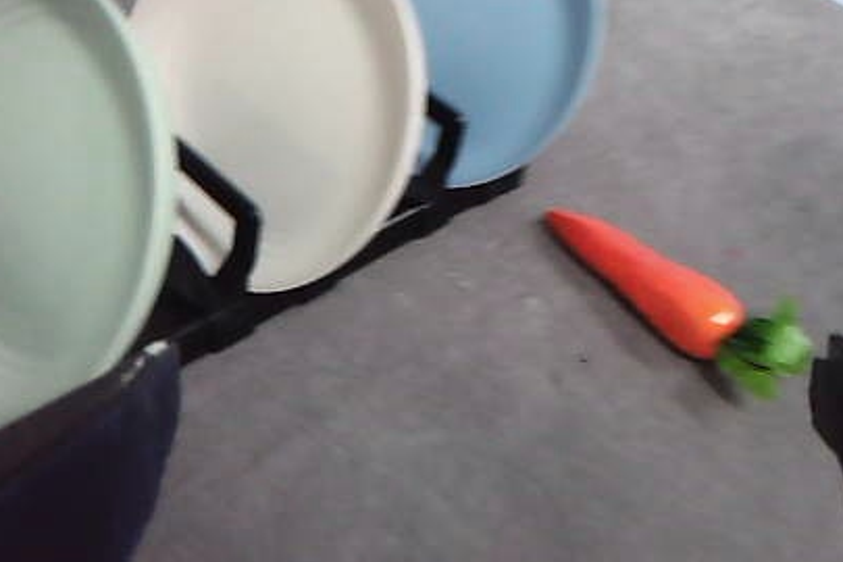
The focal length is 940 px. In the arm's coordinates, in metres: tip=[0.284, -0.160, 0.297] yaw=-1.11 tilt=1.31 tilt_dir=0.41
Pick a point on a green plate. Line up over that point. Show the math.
Green plate: pixel (9, 182)
Going straight down, the gripper lands: below the image
Gap right in the image ~ -0.191 m
Gap up in the image ~ 0.254 m
Image right, in the arm's axes = (cos(yaw), sin(yaw)) = (cos(-1.11), sin(-1.11)) = (0.445, -0.896)
Image up, in the arm's axes = (-sin(yaw), cos(yaw)) = (0.896, 0.445)
Move = gap right * image right + gap up * image up = -0.191 * (0.445, -0.896) + 0.254 * (0.896, 0.445) = (0.143, 0.284) m
Target = tip + move = (0.284, -0.160) + (0.143, 0.284) = (0.427, 0.124) m
Distance to move = sqrt(0.143**2 + 0.284**2) = 0.318 m
Lined up already (within 0.02 m)? 0.318 >= 0.02, so no
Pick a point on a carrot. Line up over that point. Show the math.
Carrot: pixel (656, 286)
Going straight down, the gripper lands: below the image
Gap right in the image ~ 0.138 m
Gap up in the image ~ 0.318 m
Image right, in the arm's axes = (cos(yaw), sin(yaw)) = (cos(-1.11), sin(-1.11)) = (0.445, -0.896)
Image up, in the arm's axes = (-sin(yaw), cos(yaw)) = (0.896, 0.445)
Move = gap right * image right + gap up * image up = 0.138 * (0.445, -0.896) + 0.318 * (0.896, 0.445) = (0.346, 0.018) m
Target = tip + move = (0.284, -0.160) + (0.346, 0.018) = (0.630, -0.142) m
Distance to move = sqrt(0.346**2 + 0.018**2) = 0.346 m
Lined up already (within 0.02 m)? 0.346 >= 0.02, so no
